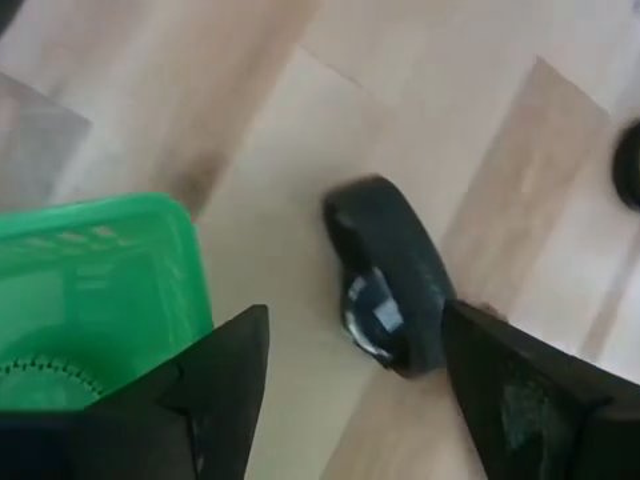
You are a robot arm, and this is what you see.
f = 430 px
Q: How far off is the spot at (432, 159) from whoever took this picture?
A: about 17.1cm
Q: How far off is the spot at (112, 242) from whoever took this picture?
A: about 13.7cm
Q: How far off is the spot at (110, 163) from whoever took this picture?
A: about 14.0cm
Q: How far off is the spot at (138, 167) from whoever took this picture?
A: about 14.2cm
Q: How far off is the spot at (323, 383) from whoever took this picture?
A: about 16.6cm
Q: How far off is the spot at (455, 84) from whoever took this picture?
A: about 17.1cm
